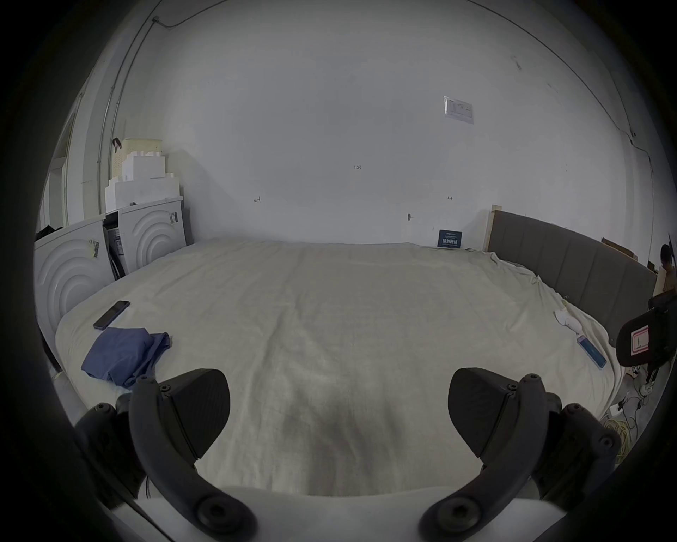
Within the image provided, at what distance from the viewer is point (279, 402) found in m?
0.264

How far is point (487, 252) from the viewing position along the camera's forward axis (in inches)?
44.18

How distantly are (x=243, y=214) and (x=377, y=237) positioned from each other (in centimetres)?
92.3

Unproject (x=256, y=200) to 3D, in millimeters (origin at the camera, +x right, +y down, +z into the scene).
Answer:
(-552, -476, 1209)

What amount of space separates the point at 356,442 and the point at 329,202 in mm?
1191

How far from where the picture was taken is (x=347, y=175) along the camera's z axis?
44.29 inches

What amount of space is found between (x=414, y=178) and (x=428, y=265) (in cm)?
61.9

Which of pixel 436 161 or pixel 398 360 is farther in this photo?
pixel 436 161

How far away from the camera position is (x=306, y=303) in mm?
537

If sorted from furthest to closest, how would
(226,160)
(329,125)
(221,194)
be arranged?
1. (221,194)
2. (226,160)
3. (329,125)

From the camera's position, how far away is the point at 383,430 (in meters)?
0.228

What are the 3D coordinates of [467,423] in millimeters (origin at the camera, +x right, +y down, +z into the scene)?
(53, 62, 55)

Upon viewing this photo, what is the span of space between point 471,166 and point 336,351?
139.4 centimetres

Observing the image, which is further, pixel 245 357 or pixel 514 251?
pixel 514 251

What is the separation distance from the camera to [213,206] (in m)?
1.234

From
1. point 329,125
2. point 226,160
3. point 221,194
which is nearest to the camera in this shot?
point 329,125

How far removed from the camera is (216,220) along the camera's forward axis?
1.270 meters

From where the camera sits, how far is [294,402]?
0.268 meters

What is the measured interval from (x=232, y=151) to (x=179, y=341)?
4.191 ft

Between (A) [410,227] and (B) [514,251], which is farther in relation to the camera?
(A) [410,227]

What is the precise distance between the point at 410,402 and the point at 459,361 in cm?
15.4

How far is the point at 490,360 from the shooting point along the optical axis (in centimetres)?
32.9

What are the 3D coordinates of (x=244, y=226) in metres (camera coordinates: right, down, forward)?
(-0.660, -0.318, 1.278)
